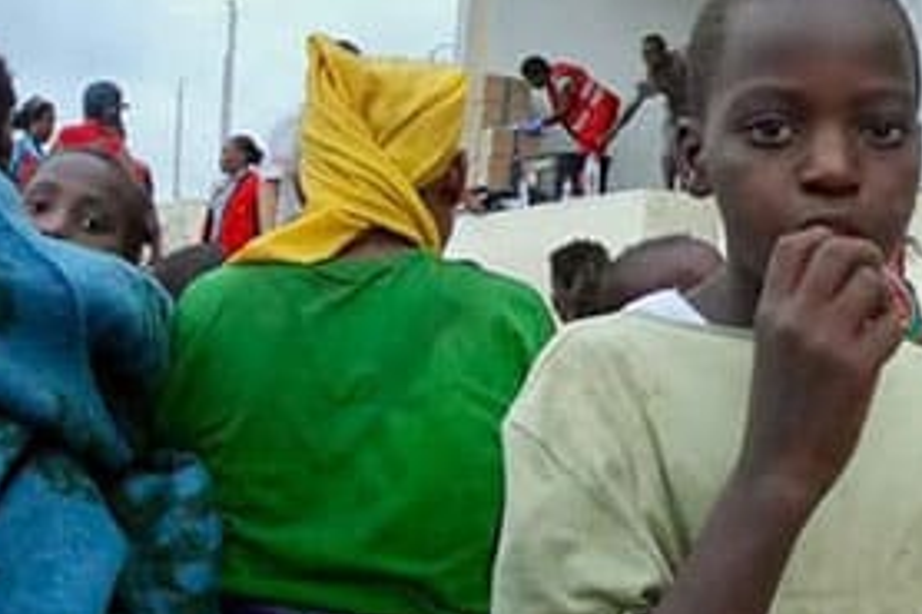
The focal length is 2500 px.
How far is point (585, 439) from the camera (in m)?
1.863
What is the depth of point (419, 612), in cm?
251.5
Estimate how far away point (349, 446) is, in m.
2.504
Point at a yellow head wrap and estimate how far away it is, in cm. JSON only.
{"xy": [366, 154], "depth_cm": 266.0}
